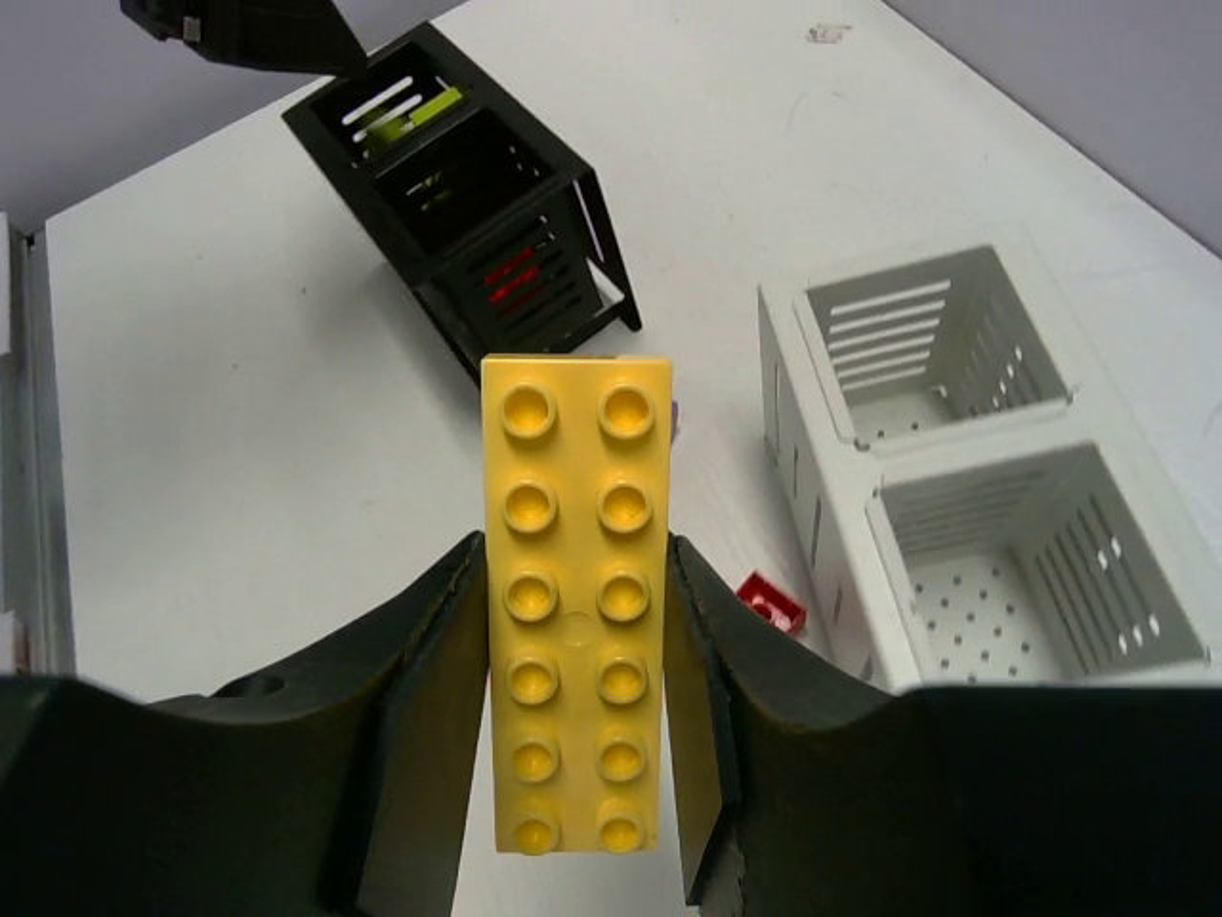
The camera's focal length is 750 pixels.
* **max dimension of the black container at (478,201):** 21 centimeters
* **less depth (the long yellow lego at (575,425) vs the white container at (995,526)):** the long yellow lego
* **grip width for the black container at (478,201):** 11 centimeters
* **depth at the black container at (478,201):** 44 centimeters
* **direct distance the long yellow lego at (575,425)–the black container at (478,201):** 36 centimeters
